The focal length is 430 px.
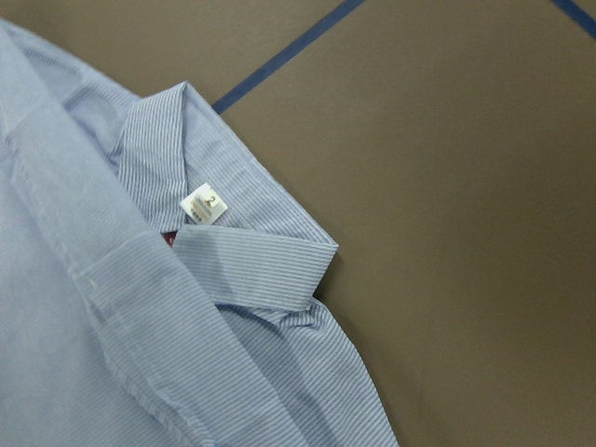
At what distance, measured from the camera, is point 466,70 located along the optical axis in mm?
289

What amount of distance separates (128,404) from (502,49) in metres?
0.333

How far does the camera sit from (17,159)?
31.2 cm

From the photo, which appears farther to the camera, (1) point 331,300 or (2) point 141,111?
(2) point 141,111

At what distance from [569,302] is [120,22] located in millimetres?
369

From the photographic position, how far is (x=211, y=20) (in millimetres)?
323

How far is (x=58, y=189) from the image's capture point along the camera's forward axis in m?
0.295

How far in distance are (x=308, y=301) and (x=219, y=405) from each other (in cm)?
8.0

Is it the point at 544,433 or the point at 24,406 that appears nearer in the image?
the point at 544,433

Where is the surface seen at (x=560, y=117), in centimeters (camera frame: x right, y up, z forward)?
(16.6, 6.6, 27.4)

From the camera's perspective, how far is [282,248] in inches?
10.54

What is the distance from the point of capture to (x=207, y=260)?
11.17 inches

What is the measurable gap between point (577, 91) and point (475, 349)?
0.581 ft

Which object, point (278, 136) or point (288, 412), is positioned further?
point (278, 136)

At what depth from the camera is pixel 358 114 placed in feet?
0.961

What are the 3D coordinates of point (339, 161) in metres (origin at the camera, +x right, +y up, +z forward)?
(0.027, 0.041, 0.289)

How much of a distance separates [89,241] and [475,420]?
26.2 cm

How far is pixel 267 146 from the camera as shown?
299mm

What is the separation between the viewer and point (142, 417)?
263 mm

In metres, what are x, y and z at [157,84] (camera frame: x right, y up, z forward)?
(-0.104, 0.102, 0.318)

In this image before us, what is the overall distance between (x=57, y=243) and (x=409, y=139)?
0.246 m
